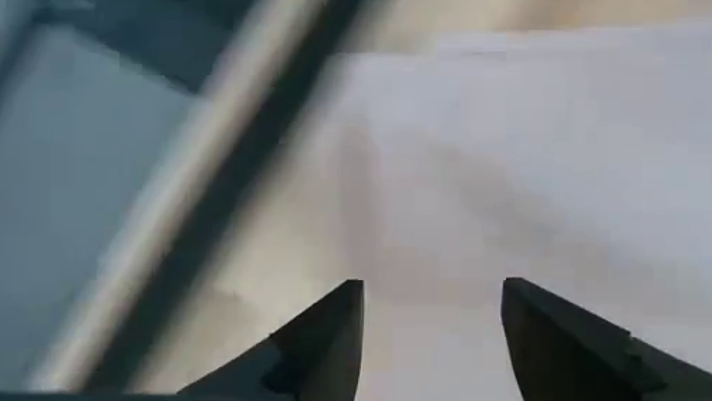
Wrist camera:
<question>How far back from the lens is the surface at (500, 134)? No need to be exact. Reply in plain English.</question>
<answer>The camera is 196 mm from the surface at (500, 134).</answer>
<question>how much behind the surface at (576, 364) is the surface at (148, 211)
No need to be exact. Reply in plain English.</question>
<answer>Something like 137 mm.</answer>
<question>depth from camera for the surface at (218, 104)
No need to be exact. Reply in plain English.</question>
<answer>About 203 mm from the camera.</answer>
